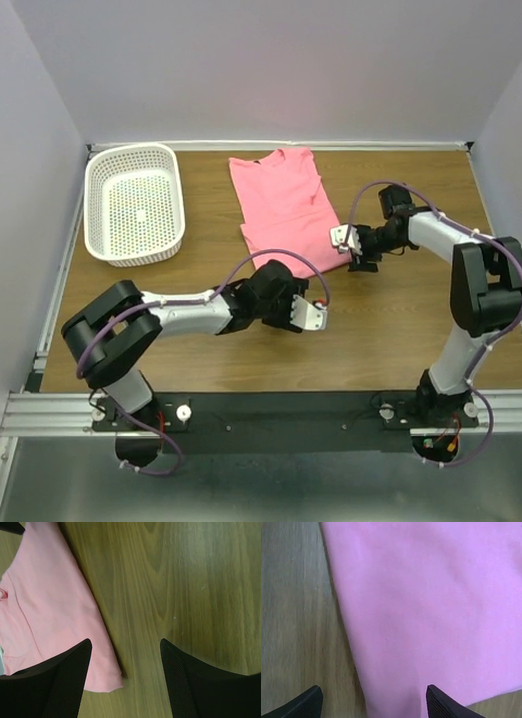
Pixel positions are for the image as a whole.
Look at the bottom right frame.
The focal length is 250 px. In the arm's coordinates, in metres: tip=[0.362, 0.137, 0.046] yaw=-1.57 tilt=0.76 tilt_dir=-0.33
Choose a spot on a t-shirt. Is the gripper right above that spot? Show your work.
T-shirt: at (451, 599)
Spot straight below the gripper: (363, 681)
Offset right in the image: about 0.066 m
Offset up in the image: about 0.055 m
Image right, in the arm's axes = (cos(yaw), sin(yaw)) = (cos(-1.57), sin(-1.57)) = (0.001, -1.000)
Image up, in the arm's axes = (-sin(yaw), cos(yaw)) = (1.000, 0.001)
Move = offset right * image right + offset up * image up = 0.066 * (0.001, -1.000) + 0.055 * (1.000, 0.001) = (0.055, -0.066) m
New position = tip + move = (0.362, 0.137) + (0.055, -0.066) = (0.417, 0.071) m
Distance to move = sqrt(0.055^2 + (-0.066)^2) = 0.086 m
Lined up (within 0.02 m)? 0.086 >= 0.02, so no
